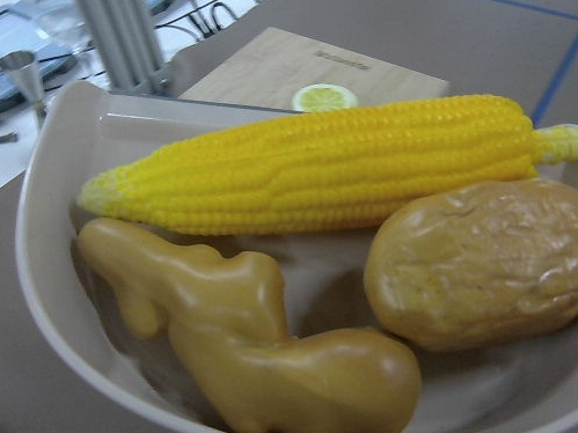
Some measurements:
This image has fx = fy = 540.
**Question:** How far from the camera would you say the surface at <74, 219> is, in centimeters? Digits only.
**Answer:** 21.2

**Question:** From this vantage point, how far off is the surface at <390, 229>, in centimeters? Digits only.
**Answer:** 18.7

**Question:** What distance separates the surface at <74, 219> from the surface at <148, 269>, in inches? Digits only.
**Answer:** 2.0

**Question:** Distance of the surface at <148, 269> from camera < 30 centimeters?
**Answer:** Yes.

